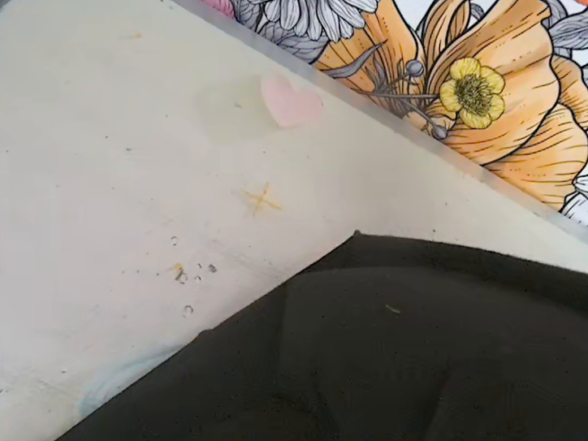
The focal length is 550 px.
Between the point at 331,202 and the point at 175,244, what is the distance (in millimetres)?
117

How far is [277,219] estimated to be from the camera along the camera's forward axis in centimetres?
40.2

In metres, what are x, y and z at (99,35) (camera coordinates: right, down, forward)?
(-0.129, -0.119, 0.439)

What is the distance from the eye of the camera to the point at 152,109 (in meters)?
0.420

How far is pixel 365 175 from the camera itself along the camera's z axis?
0.444m

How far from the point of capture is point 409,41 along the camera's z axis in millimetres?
461

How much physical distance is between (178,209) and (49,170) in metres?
0.075

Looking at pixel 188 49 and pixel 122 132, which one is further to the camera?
pixel 188 49

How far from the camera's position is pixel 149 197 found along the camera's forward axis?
385 millimetres

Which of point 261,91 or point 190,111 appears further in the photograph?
point 261,91

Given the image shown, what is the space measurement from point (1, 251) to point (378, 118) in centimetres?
30.1

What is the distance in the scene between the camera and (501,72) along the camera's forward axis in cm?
44.5

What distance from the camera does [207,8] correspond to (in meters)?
0.500

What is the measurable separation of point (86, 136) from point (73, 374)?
5.85 inches

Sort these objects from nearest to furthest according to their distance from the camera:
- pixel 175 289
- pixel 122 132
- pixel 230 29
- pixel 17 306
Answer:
pixel 17 306, pixel 175 289, pixel 122 132, pixel 230 29

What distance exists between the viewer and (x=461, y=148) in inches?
20.15

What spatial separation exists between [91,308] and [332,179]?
0.188 meters

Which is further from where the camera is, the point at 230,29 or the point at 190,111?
the point at 230,29

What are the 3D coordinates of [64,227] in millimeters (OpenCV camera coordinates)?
(-129, 7, 361)

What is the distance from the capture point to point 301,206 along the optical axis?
413mm

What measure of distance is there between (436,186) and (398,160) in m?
0.038

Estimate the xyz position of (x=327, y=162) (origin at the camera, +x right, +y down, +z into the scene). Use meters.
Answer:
(0.030, -0.041, 0.440)

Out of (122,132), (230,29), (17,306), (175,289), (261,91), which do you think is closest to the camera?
(17,306)
